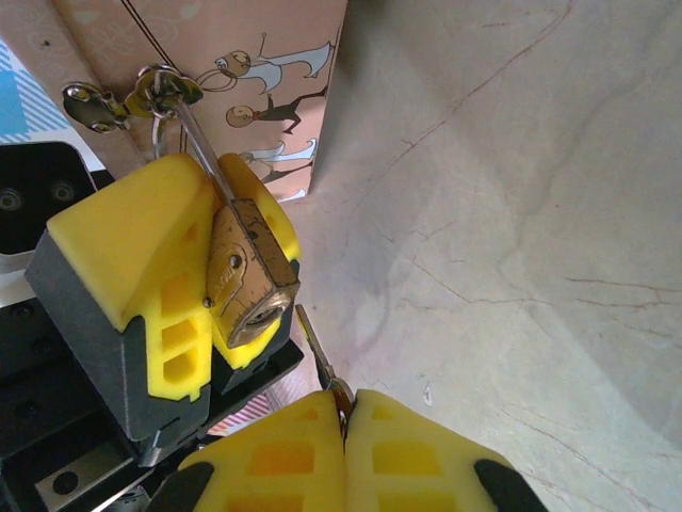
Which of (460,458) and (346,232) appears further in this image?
(346,232)

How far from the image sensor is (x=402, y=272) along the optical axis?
0.513ft

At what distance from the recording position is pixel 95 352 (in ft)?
0.336

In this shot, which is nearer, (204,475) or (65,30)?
(204,475)

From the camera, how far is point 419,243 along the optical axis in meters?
0.141

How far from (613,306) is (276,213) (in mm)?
78

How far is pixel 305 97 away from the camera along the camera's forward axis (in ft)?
0.499

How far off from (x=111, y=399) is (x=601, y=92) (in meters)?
0.126

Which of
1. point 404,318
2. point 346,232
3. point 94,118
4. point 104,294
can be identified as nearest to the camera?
point 104,294

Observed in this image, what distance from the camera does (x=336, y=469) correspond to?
0.202 ft

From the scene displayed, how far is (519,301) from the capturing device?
0.103m

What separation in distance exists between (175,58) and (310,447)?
10.3cm

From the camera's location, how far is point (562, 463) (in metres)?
0.101

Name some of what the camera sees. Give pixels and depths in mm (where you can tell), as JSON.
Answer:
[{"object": "brass padlock", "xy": [249, 272], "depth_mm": 94}, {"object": "small dark key", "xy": [317, 352]}]

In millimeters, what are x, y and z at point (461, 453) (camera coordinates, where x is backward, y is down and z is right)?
(-65, 31, 20)

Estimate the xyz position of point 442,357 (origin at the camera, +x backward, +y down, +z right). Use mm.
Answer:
(-143, 34, 36)

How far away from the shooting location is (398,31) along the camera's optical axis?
0.411 feet

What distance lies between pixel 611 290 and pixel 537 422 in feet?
0.146
